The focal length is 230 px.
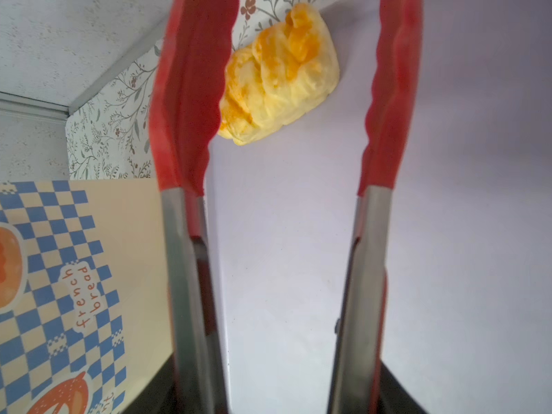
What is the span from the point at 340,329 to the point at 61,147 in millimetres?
829

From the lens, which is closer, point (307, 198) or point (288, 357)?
point (307, 198)

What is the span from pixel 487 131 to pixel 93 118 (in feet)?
1.97

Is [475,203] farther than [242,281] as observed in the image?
No

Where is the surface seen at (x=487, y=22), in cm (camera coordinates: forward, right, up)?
(12.4, 11.5, 9.4)

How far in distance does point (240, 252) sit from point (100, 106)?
421 mm

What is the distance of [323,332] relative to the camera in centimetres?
19.6

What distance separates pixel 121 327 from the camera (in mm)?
222

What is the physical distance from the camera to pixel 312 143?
0.618 ft

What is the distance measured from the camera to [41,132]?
583mm

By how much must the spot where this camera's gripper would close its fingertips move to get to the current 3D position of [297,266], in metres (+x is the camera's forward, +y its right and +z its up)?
(0.110, 0.021, 0.000)

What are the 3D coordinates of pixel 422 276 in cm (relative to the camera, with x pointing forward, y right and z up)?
(15.2, 9.6, -4.2)

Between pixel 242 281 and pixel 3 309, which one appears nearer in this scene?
pixel 3 309

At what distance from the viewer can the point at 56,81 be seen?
0.48m

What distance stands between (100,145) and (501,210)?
22.62 inches

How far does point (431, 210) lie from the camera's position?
146 mm

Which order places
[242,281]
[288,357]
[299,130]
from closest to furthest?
1. [299,130]
2. [288,357]
3. [242,281]

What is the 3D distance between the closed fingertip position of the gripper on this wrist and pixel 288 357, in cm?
15.0

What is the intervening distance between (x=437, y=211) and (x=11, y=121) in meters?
0.85

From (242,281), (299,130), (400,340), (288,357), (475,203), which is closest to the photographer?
(475,203)

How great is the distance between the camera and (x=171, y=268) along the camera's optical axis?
6.2 cm

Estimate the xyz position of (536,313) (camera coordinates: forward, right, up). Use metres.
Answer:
(0.124, 0.138, -0.052)

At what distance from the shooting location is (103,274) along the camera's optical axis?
21.6cm

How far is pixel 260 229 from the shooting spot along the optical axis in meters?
0.23

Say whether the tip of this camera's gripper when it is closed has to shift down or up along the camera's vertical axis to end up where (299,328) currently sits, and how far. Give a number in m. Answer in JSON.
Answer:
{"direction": "down", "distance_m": 0.053}

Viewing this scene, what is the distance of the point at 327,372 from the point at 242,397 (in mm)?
122

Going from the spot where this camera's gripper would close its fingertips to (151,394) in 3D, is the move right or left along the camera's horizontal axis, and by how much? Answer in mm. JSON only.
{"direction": "left", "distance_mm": 30}
